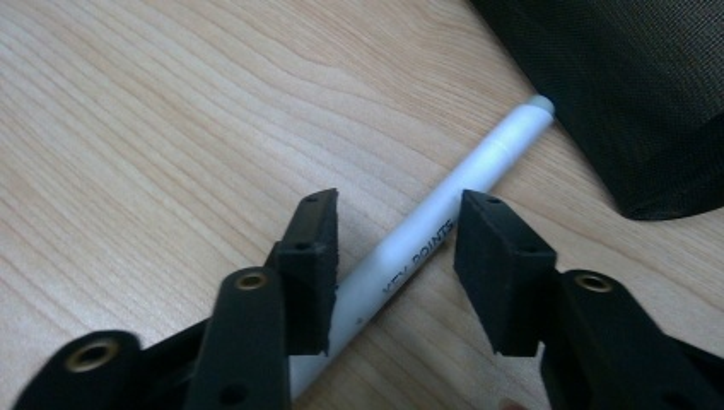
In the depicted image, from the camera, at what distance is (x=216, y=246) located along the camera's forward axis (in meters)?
0.112

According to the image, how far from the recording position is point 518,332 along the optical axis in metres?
0.072

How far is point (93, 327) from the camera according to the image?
0.101m

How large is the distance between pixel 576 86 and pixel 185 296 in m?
0.133

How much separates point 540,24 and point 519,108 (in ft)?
0.087

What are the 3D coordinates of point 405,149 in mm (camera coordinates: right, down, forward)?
(15, -19, 127)

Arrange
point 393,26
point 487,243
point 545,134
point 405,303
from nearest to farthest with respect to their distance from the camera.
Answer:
point 487,243 → point 405,303 → point 545,134 → point 393,26

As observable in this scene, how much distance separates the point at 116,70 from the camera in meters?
0.143

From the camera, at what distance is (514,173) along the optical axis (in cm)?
12.4

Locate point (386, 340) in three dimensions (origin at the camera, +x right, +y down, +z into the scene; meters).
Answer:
(0.007, 0.037, 0.100)

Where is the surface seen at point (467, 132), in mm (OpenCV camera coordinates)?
(37, -25, 131)

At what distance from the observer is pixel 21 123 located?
132 millimetres

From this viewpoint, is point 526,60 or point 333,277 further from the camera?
point 526,60

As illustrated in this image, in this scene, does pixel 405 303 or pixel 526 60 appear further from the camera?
pixel 526 60

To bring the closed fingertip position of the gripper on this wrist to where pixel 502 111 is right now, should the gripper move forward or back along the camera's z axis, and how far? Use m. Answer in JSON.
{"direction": "forward", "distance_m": 0.023}

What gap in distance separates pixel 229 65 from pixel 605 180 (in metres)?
0.140

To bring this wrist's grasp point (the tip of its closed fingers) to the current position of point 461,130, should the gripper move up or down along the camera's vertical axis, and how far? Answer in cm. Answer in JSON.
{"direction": "up", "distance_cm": 3.3}

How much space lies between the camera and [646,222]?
0.378ft

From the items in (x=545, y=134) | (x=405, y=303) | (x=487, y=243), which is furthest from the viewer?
(x=545, y=134)

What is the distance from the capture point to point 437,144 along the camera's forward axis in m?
0.128

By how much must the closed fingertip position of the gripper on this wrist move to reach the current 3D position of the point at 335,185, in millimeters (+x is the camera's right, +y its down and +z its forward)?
(-17, -13, 9)

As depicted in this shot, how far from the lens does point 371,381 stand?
95mm

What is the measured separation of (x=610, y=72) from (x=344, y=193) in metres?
0.084

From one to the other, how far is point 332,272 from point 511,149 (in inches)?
2.94

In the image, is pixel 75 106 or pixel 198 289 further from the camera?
pixel 75 106

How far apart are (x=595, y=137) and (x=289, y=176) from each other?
9.7 centimetres

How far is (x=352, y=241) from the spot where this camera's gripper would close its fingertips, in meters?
0.012
